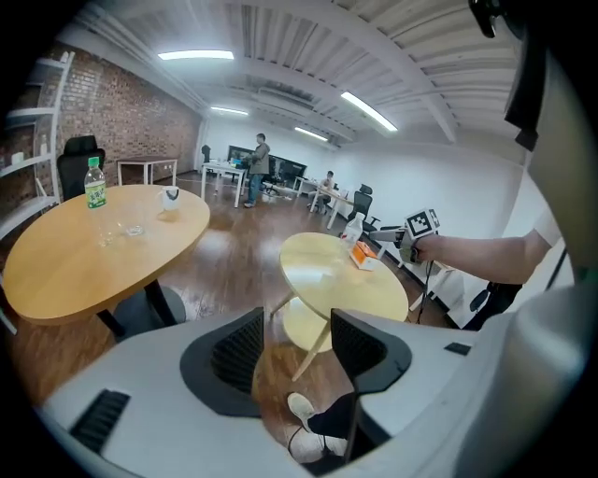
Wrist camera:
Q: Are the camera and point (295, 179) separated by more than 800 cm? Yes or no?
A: No.
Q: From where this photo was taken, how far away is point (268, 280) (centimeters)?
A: Its depth is about 131.6 cm.
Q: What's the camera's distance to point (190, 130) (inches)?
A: Roughly 136.0 in from the viewpoint.
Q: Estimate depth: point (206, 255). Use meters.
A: Close to 1.329 m.
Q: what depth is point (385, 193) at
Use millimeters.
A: Looks like 3083 mm.
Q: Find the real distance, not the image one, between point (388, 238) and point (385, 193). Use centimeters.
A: About 351.9 cm.
